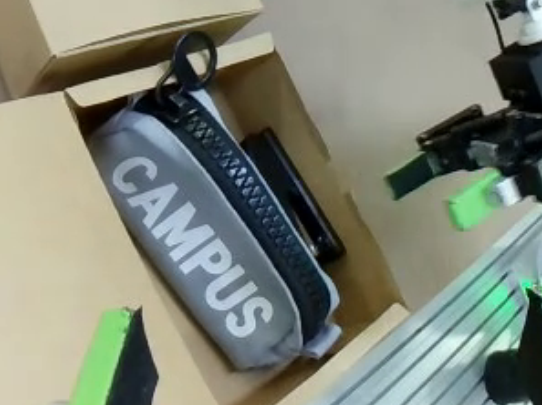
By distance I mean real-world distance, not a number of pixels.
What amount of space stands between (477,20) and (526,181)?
51.5 cm

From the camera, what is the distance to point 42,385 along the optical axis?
0.31 m

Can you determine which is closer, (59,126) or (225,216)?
(59,126)

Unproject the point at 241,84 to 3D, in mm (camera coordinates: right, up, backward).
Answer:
(-24, 95, -528)

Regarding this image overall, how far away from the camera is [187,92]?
0.42 meters

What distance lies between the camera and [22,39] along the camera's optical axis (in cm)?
39.7

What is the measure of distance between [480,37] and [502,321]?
1.355 ft

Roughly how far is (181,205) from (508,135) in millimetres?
219

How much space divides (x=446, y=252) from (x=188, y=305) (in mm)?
324

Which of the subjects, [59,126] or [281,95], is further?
[281,95]

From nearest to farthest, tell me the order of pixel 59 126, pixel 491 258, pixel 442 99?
pixel 59 126
pixel 442 99
pixel 491 258

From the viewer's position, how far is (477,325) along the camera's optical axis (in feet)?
2.92

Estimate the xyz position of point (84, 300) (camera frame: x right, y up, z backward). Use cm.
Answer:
(-9.9, -5.3, -34.3)

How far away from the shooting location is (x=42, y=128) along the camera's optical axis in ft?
1.18

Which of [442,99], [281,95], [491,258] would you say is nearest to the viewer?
[281,95]

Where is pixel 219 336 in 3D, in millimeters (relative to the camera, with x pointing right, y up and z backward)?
(-36, -95, -462)

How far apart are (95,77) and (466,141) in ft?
0.87

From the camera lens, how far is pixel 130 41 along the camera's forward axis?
0.41m

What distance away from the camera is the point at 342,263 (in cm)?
52.9

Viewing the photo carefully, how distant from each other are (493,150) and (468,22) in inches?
18.50

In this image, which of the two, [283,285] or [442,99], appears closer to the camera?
[283,285]

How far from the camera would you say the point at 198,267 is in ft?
1.44

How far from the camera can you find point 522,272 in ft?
3.24
